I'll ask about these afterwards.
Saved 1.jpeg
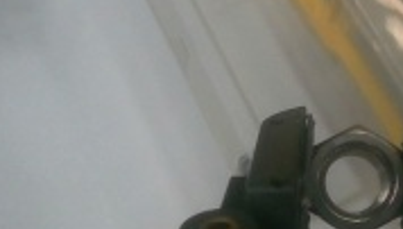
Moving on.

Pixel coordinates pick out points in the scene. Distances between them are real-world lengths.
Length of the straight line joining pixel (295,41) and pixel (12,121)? 200 millimeters
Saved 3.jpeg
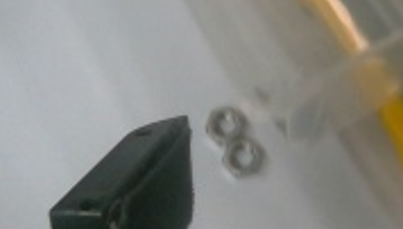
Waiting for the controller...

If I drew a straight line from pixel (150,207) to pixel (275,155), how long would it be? 223 millimeters
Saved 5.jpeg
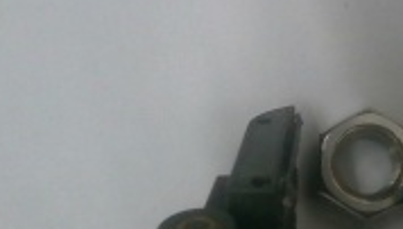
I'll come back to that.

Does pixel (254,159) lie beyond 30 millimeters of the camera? yes
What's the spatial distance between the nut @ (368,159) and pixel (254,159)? 38 millimeters
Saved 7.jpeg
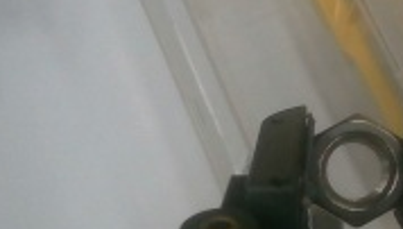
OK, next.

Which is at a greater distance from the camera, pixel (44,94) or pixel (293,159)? pixel (44,94)
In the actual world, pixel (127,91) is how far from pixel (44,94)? 56 millimeters
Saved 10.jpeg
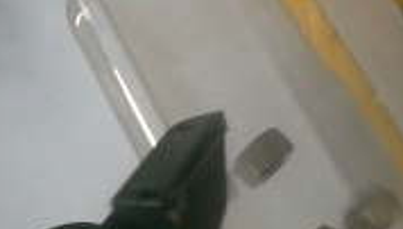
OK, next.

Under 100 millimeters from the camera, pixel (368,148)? no
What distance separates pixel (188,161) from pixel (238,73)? 255 millimeters
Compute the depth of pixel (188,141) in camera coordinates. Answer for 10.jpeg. 90 millimeters
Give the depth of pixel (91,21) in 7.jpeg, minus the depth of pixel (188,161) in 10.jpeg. 280 millimeters
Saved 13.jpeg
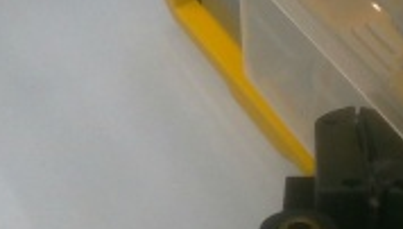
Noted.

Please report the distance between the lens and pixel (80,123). 309 millimeters
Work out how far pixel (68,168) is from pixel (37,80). 67 millimeters
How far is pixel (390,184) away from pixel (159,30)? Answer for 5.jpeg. 66 millimeters
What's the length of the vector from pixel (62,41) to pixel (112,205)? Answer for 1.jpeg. 124 millimeters
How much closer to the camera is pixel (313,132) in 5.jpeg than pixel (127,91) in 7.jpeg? 237 millimeters
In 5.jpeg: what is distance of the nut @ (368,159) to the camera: 104 millimeters
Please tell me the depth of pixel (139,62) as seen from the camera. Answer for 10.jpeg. 137 millimeters
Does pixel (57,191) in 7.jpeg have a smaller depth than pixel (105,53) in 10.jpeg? no
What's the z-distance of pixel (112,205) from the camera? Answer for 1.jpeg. 337 millimeters
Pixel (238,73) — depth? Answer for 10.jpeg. 334 millimeters
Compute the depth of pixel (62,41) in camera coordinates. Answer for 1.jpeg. 378 millimeters
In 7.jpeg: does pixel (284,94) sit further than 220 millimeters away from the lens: yes
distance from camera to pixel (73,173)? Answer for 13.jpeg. 292 millimeters
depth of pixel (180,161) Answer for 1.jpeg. 336 millimeters
